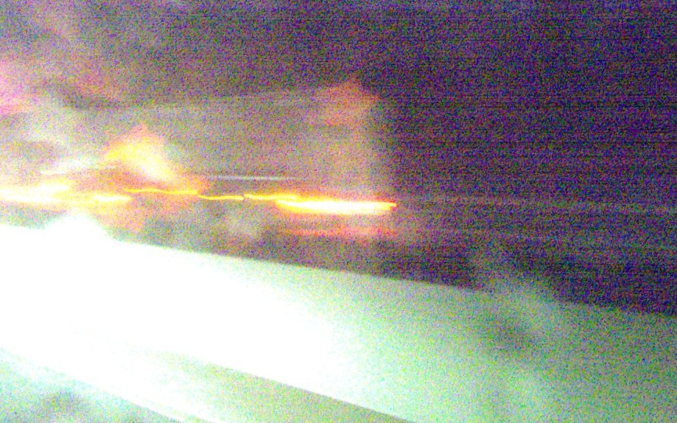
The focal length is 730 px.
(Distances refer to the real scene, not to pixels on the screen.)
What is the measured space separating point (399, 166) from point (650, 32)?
110 feet

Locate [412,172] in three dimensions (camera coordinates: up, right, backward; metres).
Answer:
(1.14, 2.27, -22.17)

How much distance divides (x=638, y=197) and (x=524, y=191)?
631 centimetres

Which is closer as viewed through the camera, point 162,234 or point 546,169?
point 162,234

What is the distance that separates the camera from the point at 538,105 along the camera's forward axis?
44086mm

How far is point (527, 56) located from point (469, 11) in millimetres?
14186

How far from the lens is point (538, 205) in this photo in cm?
3230

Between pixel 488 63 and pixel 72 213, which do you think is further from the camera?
pixel 488 63

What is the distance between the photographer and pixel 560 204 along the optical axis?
103 feet

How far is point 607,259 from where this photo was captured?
4.49 metres

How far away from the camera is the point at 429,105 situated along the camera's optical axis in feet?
72.2

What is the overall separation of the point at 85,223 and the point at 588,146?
3410 centimetres

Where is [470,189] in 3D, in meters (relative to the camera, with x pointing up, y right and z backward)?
(1.24, 7.42, -40.60)

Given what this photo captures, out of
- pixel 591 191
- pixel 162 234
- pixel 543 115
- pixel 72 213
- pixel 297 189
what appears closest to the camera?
pixel 162 234

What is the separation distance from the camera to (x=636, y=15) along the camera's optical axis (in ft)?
160

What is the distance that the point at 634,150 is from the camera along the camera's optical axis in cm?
3624

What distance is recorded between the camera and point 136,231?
25.8 feet

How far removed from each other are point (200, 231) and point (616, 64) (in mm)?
47085

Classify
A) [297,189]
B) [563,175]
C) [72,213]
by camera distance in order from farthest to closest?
[563,175] → [297,189] → [72,213]

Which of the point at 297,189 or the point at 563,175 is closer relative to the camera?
the point at 297,189

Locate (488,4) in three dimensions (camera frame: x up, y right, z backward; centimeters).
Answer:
(1147, 852, -4051)

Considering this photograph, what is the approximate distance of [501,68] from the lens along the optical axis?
39.9m

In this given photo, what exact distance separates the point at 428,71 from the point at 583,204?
48.9ft
